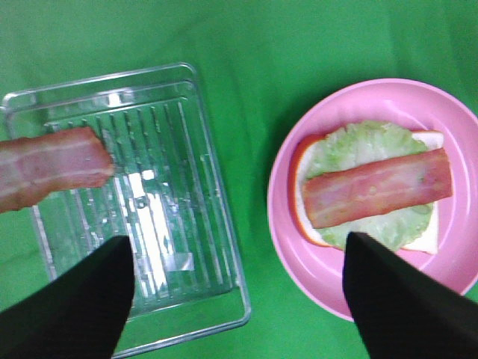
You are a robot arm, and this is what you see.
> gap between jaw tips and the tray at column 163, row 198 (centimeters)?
20.2 centimeters
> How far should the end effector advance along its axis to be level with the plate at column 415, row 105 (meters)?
0.214 meters
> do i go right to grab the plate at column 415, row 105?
yes
